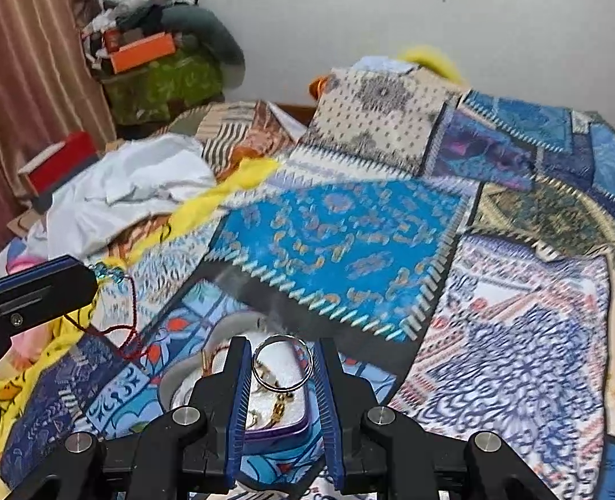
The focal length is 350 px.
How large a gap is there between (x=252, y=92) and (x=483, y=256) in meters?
1.670

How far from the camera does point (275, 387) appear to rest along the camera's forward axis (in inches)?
8.47

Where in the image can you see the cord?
(117, 336)

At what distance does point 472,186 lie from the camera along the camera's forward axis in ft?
1.439

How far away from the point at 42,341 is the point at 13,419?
162 millimetres

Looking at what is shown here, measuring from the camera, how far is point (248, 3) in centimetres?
133.8

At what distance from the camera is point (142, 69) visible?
49.43 inches

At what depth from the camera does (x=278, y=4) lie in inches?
51.10

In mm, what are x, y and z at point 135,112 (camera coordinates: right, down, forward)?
(-812, -673, 1460)

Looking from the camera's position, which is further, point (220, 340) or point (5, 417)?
point (5, 417)

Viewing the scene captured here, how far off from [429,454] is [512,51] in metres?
1.481

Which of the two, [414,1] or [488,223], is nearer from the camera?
[488,223]

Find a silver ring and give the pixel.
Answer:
[282, 364]

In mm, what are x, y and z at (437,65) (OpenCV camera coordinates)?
(541, -748, 1225)

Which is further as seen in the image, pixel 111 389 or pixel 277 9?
pixel 277 9

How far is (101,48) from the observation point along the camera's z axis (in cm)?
127.3

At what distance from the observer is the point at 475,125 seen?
56.8 cm

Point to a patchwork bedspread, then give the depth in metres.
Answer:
[487,284], 0.286 metres

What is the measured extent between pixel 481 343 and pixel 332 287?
0.137 metres

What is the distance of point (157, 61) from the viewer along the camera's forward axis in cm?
125.7
